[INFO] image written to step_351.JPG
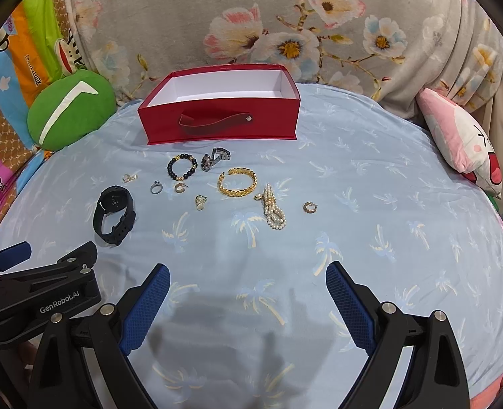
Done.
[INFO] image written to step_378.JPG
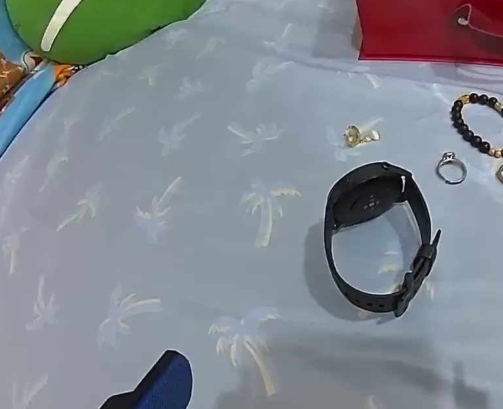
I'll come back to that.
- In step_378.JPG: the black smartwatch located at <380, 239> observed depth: 22.7 cm
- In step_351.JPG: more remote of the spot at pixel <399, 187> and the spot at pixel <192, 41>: the spot at pixel <192, 41>
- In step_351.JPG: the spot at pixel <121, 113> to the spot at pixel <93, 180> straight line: 36.2 cm
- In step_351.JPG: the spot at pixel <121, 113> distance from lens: 54.9 cm
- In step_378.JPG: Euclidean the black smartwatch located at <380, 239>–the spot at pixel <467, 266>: 5.4 cm
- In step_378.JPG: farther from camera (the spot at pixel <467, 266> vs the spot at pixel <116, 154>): the spot at pixel <116, 154>
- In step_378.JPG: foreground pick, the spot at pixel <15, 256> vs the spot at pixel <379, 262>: the spot at pixel <379, 262>
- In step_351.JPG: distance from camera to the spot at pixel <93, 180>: 32.4 cm
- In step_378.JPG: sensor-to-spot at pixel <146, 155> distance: 35.1 cm
